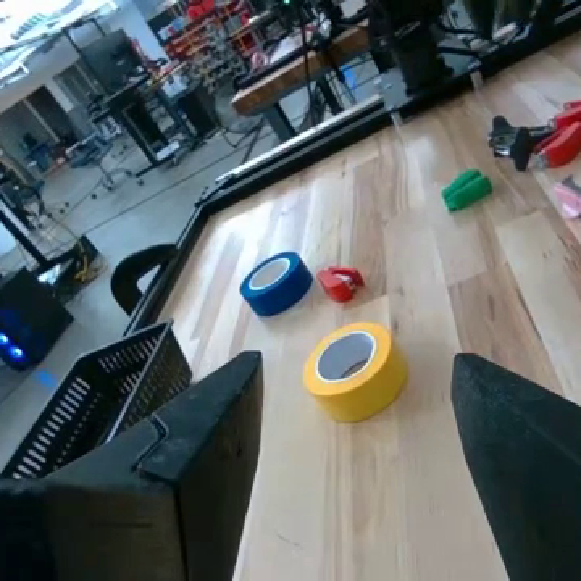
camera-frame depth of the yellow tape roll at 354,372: 318 mm
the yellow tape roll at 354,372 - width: 54 mm
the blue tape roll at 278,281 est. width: 58 mm
